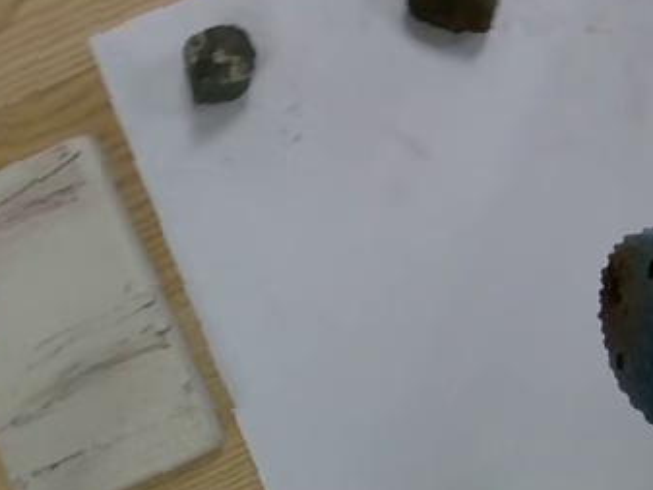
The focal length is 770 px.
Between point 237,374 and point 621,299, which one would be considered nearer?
point 621,299

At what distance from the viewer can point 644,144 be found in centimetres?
23.9

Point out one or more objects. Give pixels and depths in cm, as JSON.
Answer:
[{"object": "white block", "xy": [92, 332], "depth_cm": 21.4}]

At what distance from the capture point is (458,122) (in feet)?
0.780

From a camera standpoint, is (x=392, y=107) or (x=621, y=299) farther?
(x=392, y=107)

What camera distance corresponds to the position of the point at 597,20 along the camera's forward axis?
9.55 inches

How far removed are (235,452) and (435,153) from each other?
10.8 cm

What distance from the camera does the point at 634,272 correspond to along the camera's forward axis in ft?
0.353

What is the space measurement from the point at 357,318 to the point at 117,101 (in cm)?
10.0

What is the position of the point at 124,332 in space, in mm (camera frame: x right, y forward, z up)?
(-58, 214, -25)

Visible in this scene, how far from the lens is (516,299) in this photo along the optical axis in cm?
23.3

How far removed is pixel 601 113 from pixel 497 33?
39 mm

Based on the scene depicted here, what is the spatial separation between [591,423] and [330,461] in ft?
0.252

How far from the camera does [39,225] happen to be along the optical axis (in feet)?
0.707

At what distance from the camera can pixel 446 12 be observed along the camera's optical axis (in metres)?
0.229

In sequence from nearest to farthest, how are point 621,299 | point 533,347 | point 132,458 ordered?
point 621,299 → point 132,458 → point 533,347

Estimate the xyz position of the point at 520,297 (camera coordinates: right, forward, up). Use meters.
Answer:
(0.056, 0.233, -0.016)

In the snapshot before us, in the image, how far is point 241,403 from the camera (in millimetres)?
226
